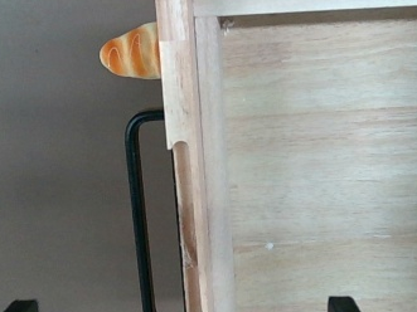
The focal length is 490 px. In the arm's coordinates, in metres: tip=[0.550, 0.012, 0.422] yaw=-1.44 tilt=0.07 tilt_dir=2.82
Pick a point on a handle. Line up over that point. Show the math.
Handle: pixel (141, 220)
Where the gripper would land: (199, 176)
Gap right in the picture ~ -0.044 m
Gap up in the picture ~ -0.048 m
Picture right, in the arm's axes = (cos(yaw), sin(yaw)) = (cos(-1.44), sin(-1.44)) = (0.130, -0.991)
Picture up, in the arm's axes = (-sin(yaw), cos(yaw)) = (0.991, 0.130)
Move = gap right * picture right + gap up * picture up = -0.044 * (0.130, -0.991) + (-0.048) * (0.991, 0.130) = (-0.053, 0.037) m
Target = tip + move = (0.550, 0.012) + (-0.053, 0.037) = (0.497, 0.049) m
Length of the move = sqrt((-0.053)**2 + 0.037**2) = 0.065 m
Lined up already (within 0.02 m)? 0.065 >= 0.02, so no
